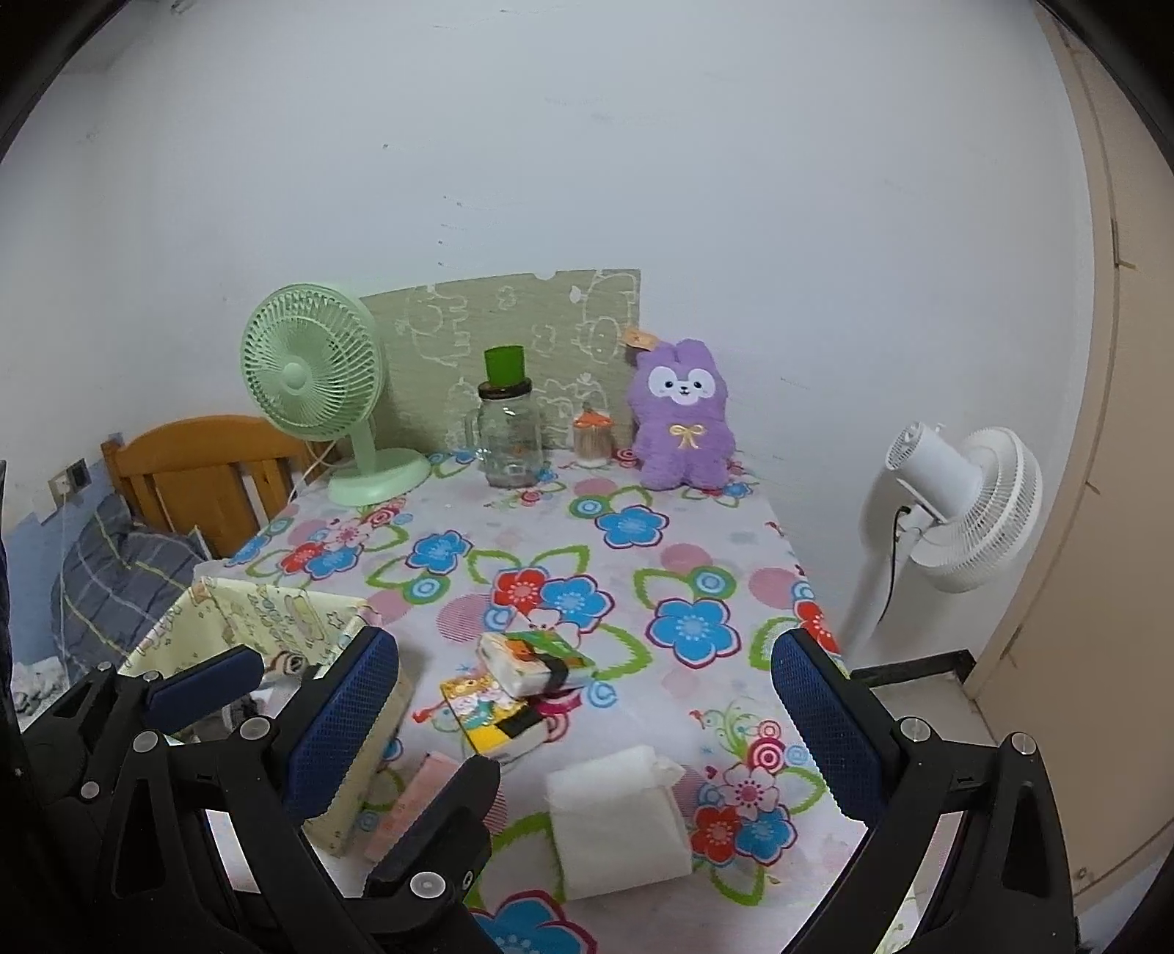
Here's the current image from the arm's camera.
the purple plush bunny near (679,389), width
1: 0.055m
2: 0.012m
3: 0.119m
4: 0.026m
3: 0.119m
Range to the green desk fan near (312,359)?
1: 0.206m
2: 0.995m
3: 0.453m
4: 2.186m
3: 0.453m
camera to the pale yellow birthday-print box near (213,617) distance pls
1: 0.169m
2: 0.289m
3: 0.494m
4: 0.847m
2: 0.289m
What's the z-distance of the pink packet near (434,773) from the camera?
1: 0.248m
2: 0.380m
1: 0.248m
